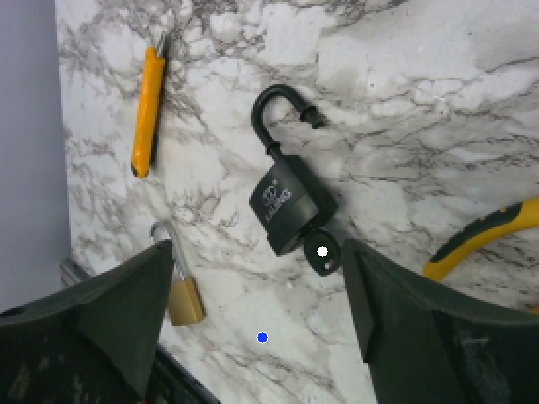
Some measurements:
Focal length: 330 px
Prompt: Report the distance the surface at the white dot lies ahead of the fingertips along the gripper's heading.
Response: 32mm

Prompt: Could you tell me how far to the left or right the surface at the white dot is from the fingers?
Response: right by 38mm

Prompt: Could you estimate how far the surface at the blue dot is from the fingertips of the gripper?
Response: 173mm

